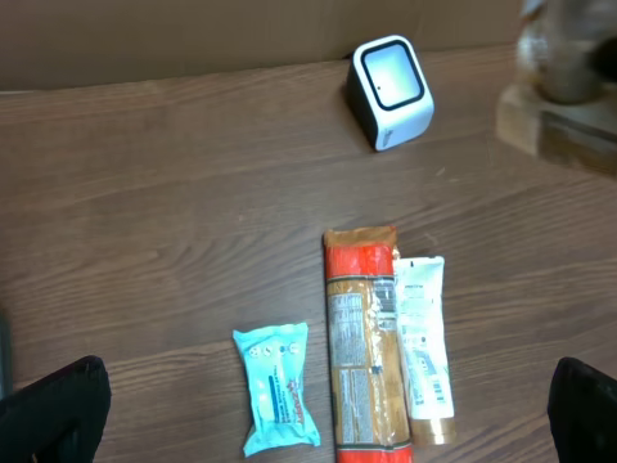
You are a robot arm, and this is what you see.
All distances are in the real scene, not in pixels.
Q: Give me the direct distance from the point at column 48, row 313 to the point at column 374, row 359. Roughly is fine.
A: The actual distance between the point at column 48, row 313 and the point at column 374, row 359 is close to 38 centimeters.
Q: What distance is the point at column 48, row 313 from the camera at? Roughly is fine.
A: The point at column 48, row 313 lies at roughly 49 centimeters from the camera.
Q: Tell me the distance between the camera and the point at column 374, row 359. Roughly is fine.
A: The camera sees the point at column 374, row 359 at a depth of 46 centimeters.
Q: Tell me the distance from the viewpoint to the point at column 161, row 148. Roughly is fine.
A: The point at column 161, row 148 is at a depth of 57 centimeters.
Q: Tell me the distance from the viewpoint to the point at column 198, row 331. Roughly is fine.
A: The point at column 198, row 331 appears at a camera distance of 49 centimeters.
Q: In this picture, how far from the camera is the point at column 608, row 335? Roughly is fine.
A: The distance from the camera to the point at column 608, row 335 comes out to 53 centimeters.
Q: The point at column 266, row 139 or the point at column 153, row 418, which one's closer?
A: Measured from the camera, the closer of the point at column 153, row 418 and the point at column 266, row 139 is the point at column 153, row 418.
